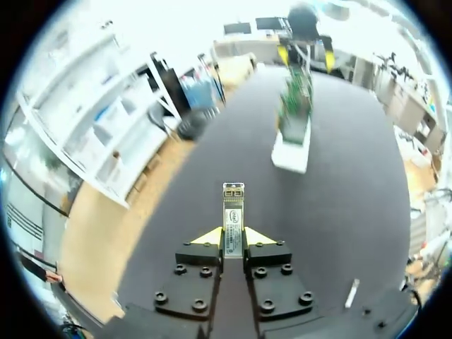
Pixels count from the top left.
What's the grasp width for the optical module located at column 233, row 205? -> 0.6 inches.
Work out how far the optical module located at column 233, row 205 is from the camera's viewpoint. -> 4.5 inches.
